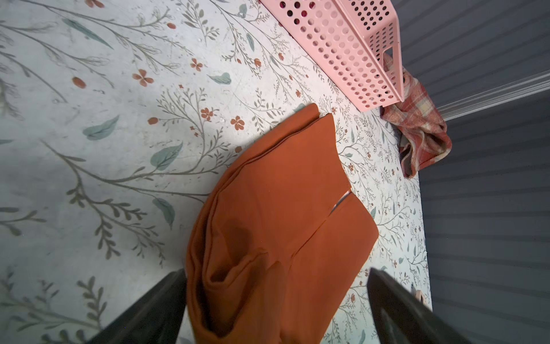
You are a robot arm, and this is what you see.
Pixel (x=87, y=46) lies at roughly 0.145 meters from the camera.
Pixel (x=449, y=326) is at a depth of 0.061 meters.
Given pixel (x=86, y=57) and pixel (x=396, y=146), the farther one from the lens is pixel (x=396, y=146).
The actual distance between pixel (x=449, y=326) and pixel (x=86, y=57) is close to 0.247 meters.
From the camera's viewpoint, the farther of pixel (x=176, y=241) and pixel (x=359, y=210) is pixel (x=359, y=210).
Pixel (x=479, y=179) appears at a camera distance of 0.574 meters.
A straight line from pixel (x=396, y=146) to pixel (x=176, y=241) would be 0.595 meters long.
